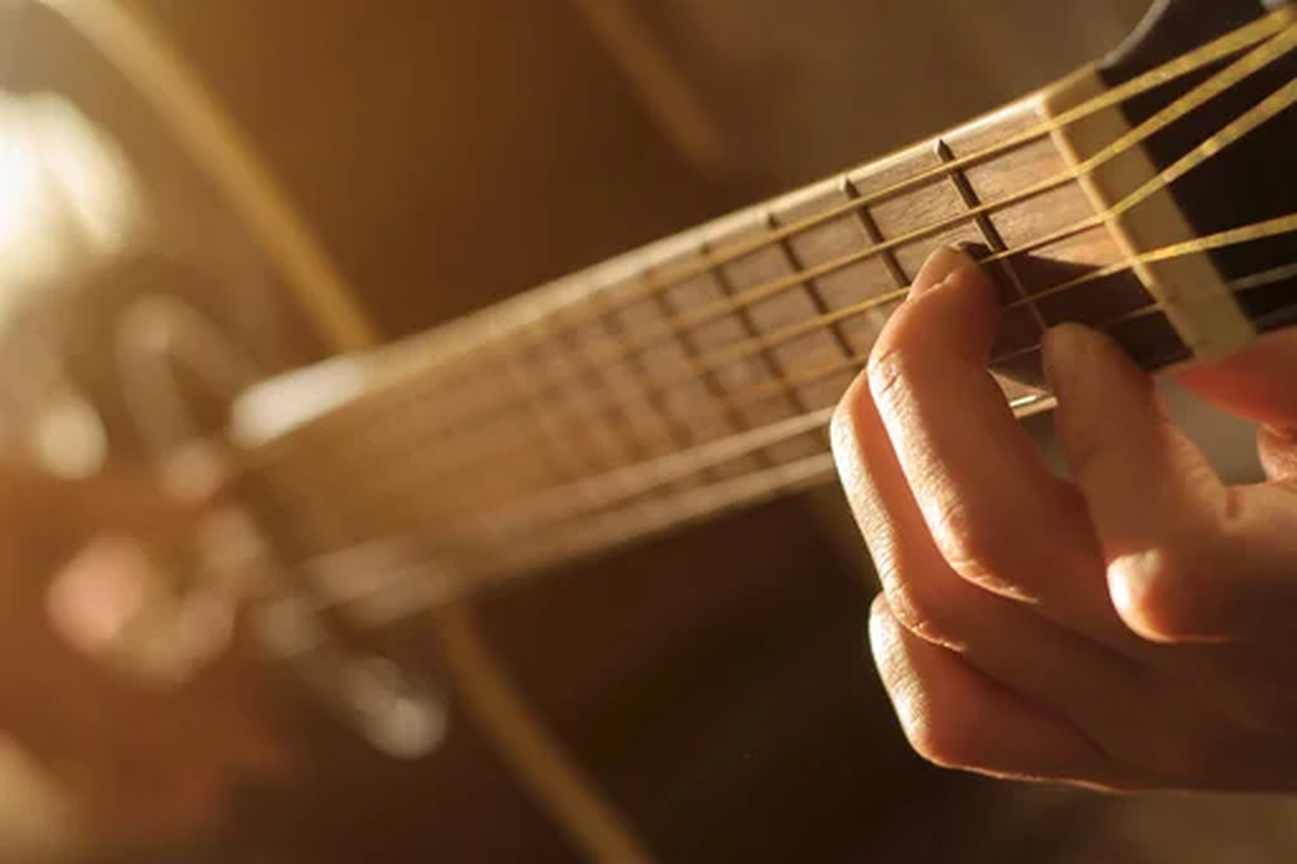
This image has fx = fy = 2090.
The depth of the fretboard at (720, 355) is 0.582 metres.
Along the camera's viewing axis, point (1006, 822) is 0.735 metres out.
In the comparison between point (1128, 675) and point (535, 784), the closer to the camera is point (1128, 675).
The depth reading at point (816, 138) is 0.772 metres.
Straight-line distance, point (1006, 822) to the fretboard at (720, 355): 0.237 metres.
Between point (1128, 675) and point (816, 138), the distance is 0.348 metres.
